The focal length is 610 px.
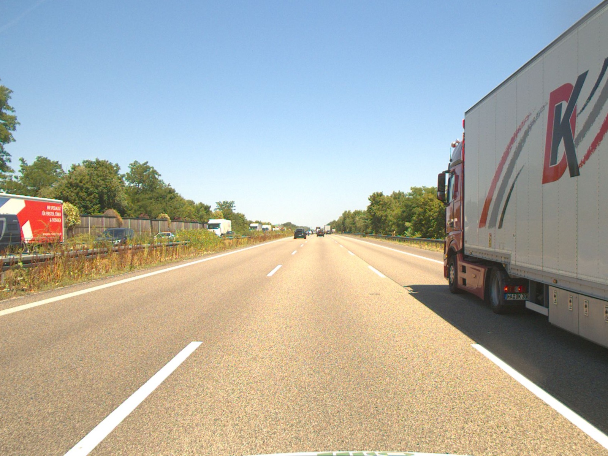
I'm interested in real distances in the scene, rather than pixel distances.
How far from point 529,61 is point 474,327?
405 cm

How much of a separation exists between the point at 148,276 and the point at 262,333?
10.7 meters

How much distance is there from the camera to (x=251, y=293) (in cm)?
1396

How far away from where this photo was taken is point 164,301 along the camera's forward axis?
12376 mm

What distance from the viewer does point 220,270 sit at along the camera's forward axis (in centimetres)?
2144

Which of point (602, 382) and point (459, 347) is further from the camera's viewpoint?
point (459, 347)

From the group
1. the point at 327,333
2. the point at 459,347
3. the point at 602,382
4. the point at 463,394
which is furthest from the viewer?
the point at 327,333

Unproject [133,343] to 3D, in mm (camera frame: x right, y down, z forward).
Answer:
(-2183, 1415, 7998)

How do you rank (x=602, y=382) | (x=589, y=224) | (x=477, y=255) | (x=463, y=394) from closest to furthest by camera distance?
1. (x=463, y=394)
2. (x=602, y=382)
3. (x=589, y=224)
4. (x=477, y=255)

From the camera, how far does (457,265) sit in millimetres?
14658

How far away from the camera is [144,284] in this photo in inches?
641

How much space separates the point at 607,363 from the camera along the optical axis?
6.83 meters

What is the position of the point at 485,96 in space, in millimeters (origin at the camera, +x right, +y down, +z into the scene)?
(3545, -2460, 11856)

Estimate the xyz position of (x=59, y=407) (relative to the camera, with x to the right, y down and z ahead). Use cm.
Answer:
(-202, 141, 517)

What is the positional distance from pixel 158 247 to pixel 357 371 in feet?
69.7

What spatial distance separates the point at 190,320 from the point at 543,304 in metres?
5.68

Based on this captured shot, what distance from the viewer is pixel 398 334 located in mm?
8685

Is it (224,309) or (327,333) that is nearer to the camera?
(327,333)

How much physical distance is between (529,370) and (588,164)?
8.49ft

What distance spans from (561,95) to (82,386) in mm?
6738

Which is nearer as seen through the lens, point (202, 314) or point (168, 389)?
point (168, 389)

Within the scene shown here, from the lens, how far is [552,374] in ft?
20.9

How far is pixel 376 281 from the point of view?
17535 millimetres
